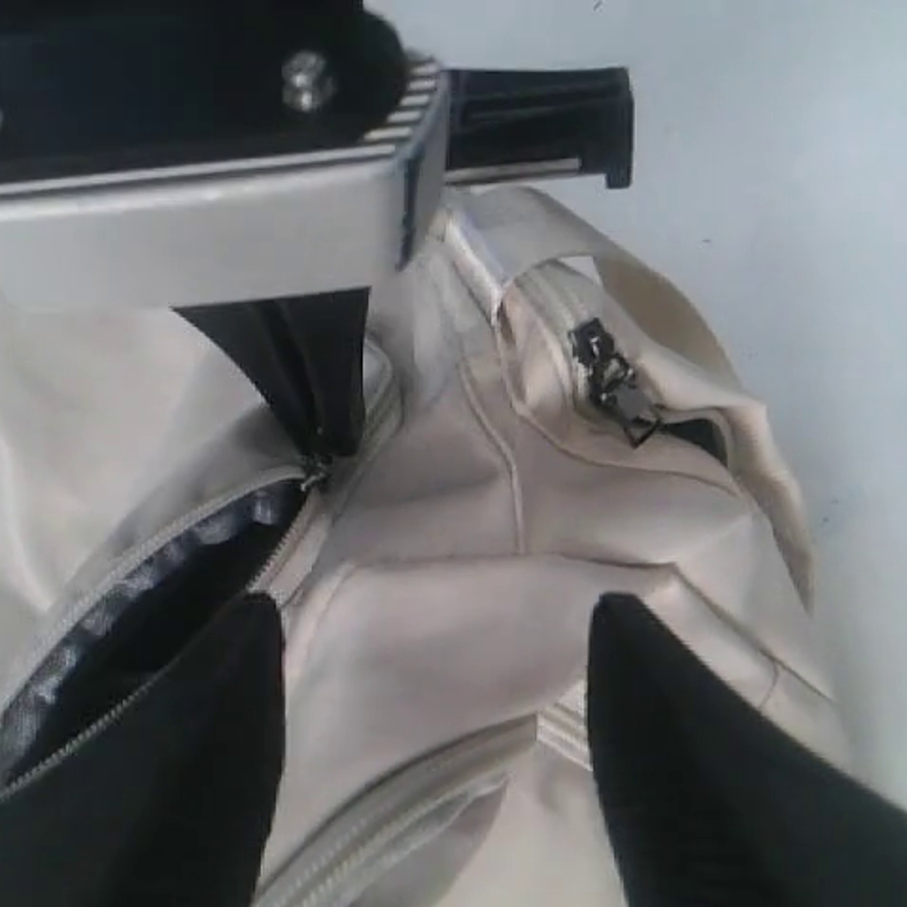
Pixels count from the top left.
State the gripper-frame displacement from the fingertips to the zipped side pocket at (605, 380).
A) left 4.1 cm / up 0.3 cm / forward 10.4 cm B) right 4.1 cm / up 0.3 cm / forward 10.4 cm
B
